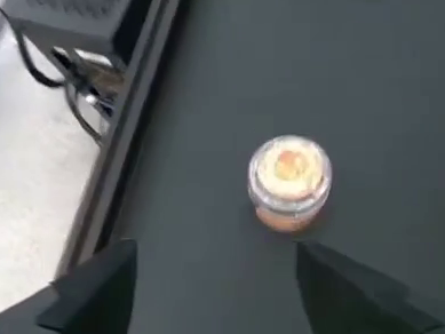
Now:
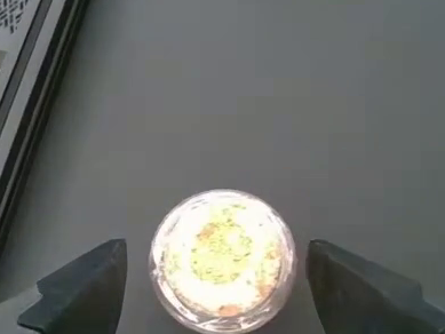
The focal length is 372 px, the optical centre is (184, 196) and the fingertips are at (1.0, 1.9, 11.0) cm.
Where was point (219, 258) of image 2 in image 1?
[289, 169]
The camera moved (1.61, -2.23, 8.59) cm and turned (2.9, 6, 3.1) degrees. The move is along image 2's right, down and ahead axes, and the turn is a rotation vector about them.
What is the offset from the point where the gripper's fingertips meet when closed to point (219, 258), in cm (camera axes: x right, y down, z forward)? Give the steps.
In image 1: (289, 169)
Lens distortion: small
Without the rotation = (289, 169) rotated by (-2.9, -6, -3.1) degrees = (247, 184)
Shift in y = 184 − 258 = -74 px
Pixels from centre = 184 − 196 = -12 px
Depth = (focal length × move down − pixels from centre × move ahead) / shift = (372 × (-2.23) − (-12) × 8.59) / (-74) = (-829.56 − (-103.08)) / (-74) = -726.48 / (-74) = 9.8 cm
Right of the camera = (x − centre x) × depth / focal length = (219 − 184) × 9.8 / 372 = 0.9 cm
Down from the camera = (y − centre y) × depth / focal length = (258 − 196) × 9.8 / 372 = 1.6 cm
Offset = (right, down, depth) − fingertips = (0.9, 1.6, 9.8) − (1.0, 1.9, 11.0) = (-0.1, -0.3, -1.2) cm
Between the fingers? yes
